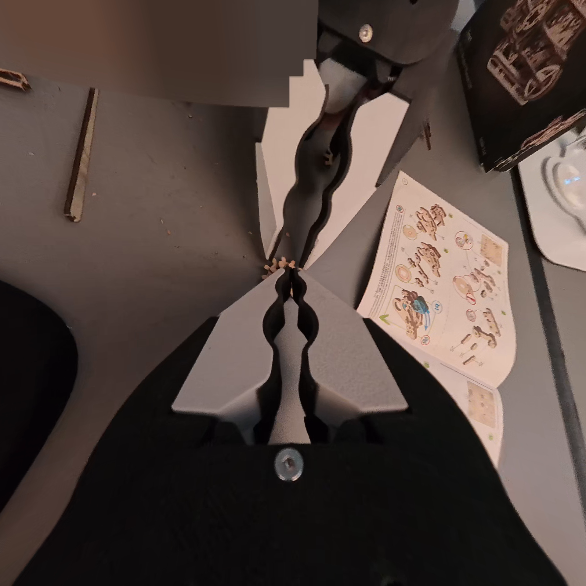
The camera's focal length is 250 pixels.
**Question:** The spot at pixel (543, 81) nearer to the lens than the spot at pixel (202, 286)? Answer yes or no.
**Answer:** no

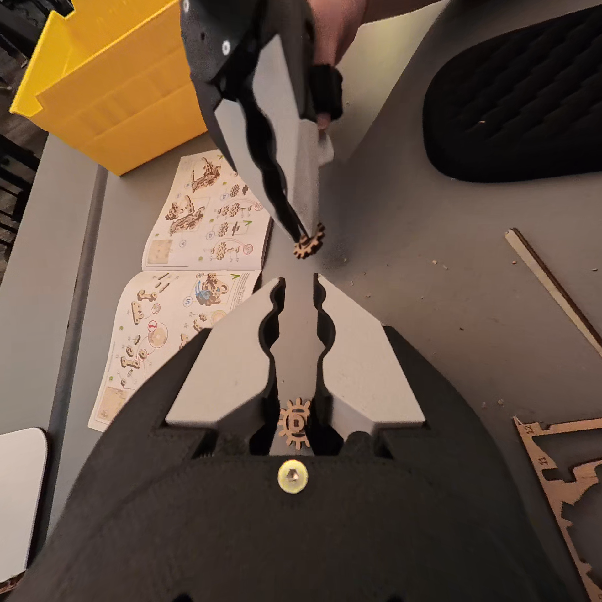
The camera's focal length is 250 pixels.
**Question:** The spot at pixel (453, 430) nearer to the lens than the spot at pixel (357, 48)? Answer yes or no.
**Answer:** yes

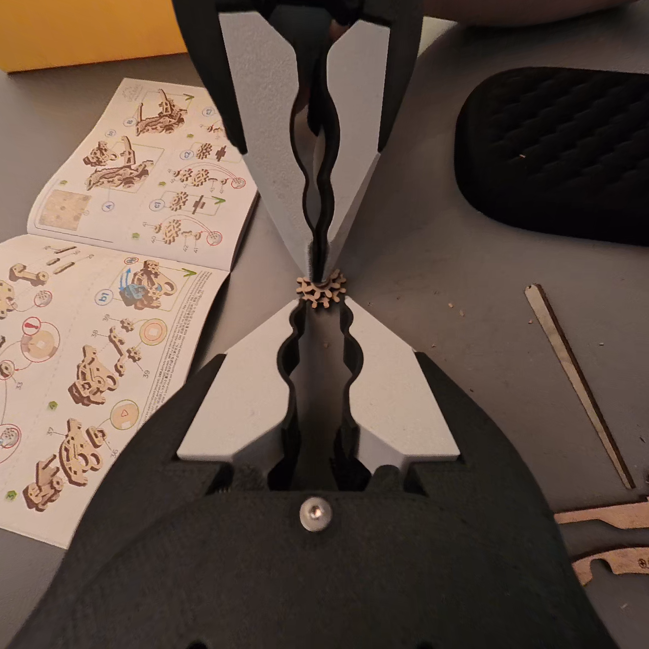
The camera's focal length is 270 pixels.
**Question:** The spot at pixel (489, 231) nearer to the lens than the spot at pixel (462, 485)? Answer yes or no.
**Answer:** no

